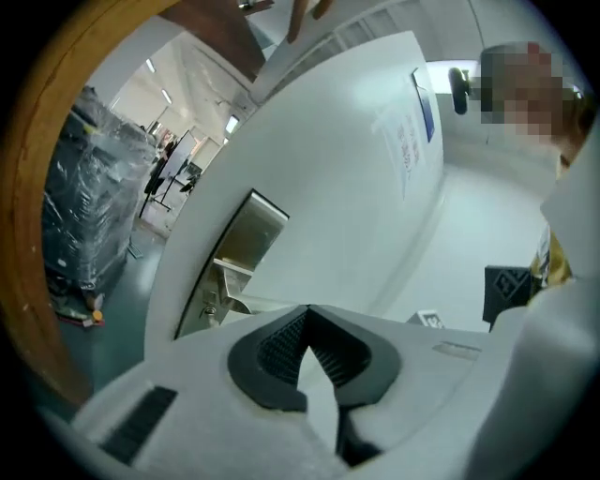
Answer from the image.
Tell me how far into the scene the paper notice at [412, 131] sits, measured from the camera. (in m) 0.300 meters from the camera.
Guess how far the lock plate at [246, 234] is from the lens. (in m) The depth is 0.179 meters.
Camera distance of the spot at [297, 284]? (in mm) The camera is 282 millimeters from the spot at [297, 284].
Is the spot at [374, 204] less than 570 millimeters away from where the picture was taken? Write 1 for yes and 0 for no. 1
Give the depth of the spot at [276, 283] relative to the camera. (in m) Around 0.249 meters.
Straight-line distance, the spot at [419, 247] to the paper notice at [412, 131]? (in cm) I get 62.5 centimeters.
